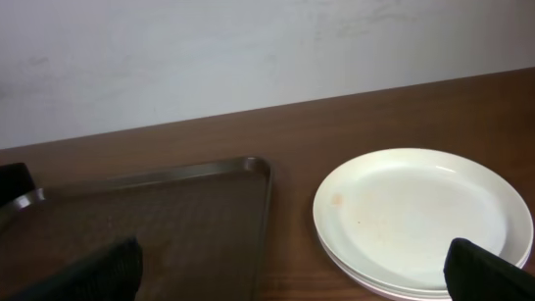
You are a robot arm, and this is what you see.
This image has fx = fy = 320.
> Looking at the image, how far left or right of the fingertips is the white plate near (407, 199) (cm)? Reply in plain English.
Approximately 11.8 centimetres to the right.
> If the end effector travels 8.6 centimetres straight along where it's pointed, does it stop short of the white plate near (407, 199)? (Y/N)
Y
